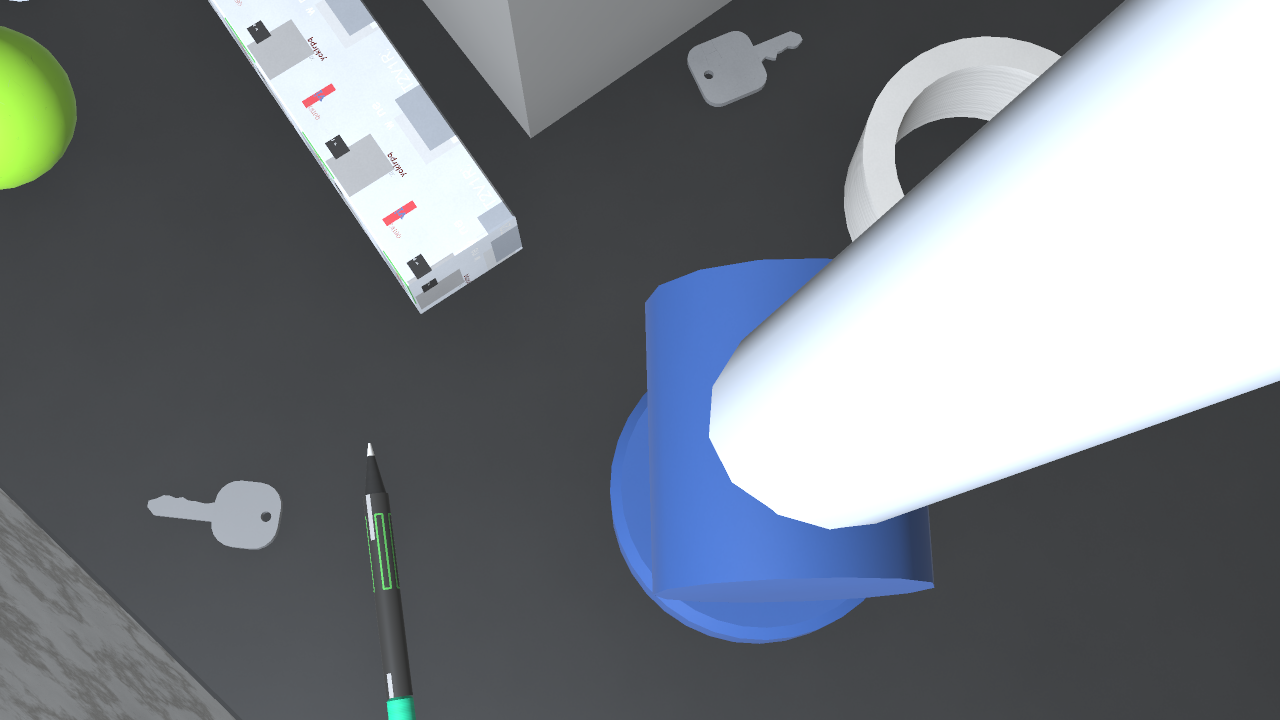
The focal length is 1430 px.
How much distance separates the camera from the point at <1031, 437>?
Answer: ~10.6 inches
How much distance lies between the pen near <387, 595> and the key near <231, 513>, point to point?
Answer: ~2.7 inches
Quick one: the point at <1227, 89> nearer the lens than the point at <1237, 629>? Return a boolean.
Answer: true
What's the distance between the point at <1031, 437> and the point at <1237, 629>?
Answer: ~12.7 inches
